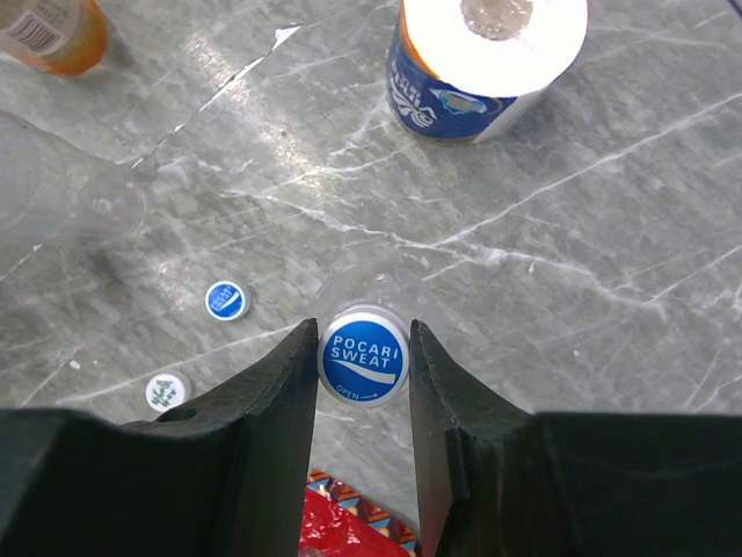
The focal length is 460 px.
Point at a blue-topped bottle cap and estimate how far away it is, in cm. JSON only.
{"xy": [364, 345], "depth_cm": 12.9}
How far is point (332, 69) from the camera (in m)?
0.35
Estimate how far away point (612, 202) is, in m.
0.36
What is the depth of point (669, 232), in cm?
36.4
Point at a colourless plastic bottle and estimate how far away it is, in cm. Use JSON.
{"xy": [63, 196], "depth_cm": 24.4}
